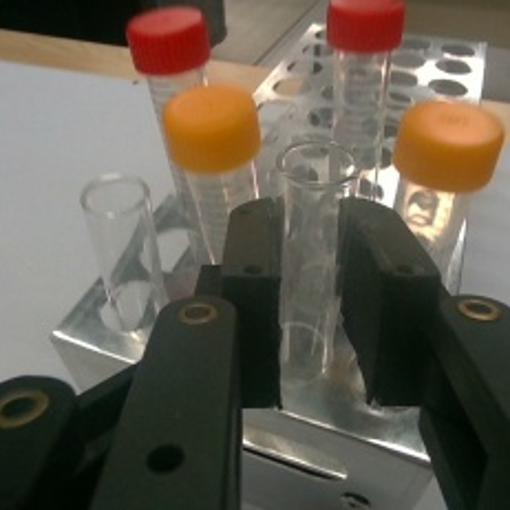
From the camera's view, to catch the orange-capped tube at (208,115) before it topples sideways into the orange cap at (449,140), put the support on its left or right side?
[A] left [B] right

[B]

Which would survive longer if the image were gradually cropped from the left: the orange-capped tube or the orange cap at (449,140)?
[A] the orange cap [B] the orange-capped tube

[A]

